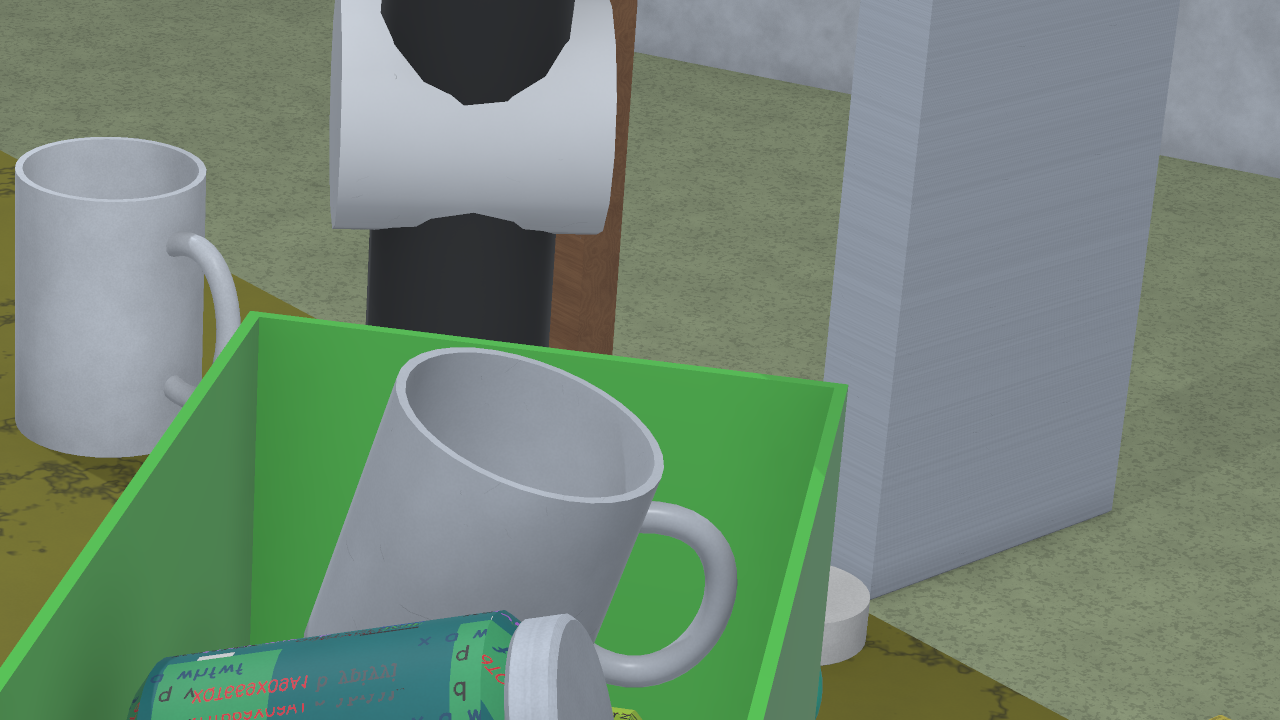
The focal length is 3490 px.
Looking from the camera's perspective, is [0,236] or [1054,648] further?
[1054,648]

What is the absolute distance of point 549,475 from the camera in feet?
3.606

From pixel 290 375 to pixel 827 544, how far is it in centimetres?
18.8

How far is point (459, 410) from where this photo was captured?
1.088 m

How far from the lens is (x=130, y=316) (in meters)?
1.424

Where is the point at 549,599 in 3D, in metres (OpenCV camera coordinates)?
(-0.027, 0.071, 1.034)

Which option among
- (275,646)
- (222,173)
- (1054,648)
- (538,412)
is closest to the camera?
(275,646)

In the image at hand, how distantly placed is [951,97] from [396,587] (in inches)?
88.13

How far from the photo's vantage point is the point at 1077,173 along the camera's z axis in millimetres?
3392

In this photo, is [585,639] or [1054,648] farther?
[1054,648]

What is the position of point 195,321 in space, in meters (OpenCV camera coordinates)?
(-0.185, -0.016, 1.452)

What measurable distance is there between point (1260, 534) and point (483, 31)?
248.0 cm

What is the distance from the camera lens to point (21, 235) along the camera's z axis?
4.685 feet

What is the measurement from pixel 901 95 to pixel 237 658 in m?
2.283

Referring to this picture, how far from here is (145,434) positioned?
144.8cm

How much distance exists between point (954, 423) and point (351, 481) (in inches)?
88.87

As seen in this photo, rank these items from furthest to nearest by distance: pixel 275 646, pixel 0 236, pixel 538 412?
pixel 0 236 > pixel 538 412 > pixel 275 646

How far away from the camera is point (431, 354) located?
1067 mm

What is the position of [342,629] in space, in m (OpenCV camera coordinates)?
(-0.090, 0.081, 1.054)

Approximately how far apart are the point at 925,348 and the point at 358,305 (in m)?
0.909

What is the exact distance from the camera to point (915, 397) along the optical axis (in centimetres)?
333.8

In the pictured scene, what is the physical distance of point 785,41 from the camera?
4.853 m
